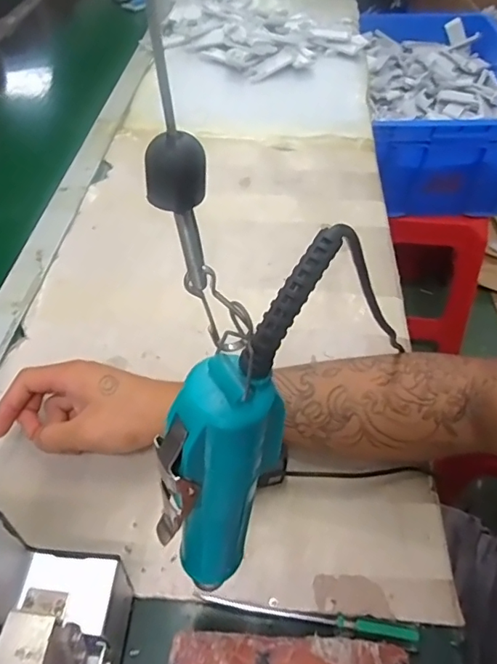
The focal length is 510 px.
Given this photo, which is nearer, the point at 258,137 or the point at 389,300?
the point at 389,300

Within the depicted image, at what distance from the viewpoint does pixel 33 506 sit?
425 mm

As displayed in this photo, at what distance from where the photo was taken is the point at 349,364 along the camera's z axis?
424mm

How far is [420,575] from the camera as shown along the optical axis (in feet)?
1.301

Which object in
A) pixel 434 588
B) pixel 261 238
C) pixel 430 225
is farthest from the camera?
pixel 430 225

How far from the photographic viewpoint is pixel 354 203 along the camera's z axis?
644mm

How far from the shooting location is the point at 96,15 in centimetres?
169.4

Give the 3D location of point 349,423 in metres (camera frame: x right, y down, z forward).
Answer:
(0.078, 0.068, 0.406)

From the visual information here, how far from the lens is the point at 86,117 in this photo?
176.5 centimetres

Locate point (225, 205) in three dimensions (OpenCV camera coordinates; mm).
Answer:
(-29, -165, 640)

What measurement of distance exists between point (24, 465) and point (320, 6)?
43.87 inches

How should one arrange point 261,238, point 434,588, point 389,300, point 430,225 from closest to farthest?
point 434,588 < point 389,300 < point 261,238 < point 430,225

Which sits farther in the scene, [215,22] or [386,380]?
[215,22]

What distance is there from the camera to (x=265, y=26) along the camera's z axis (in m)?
0.868

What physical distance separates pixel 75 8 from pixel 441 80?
4.259ft

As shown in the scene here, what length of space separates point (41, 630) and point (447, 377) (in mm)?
309

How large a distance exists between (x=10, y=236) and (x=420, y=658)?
1.508 m

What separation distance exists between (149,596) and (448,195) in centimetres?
89.1

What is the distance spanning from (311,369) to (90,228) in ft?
1.124

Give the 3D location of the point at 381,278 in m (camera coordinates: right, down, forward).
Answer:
(0.146, -0.062, 0.560)

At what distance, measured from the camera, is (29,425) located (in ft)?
1.389

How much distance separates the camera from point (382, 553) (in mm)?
405
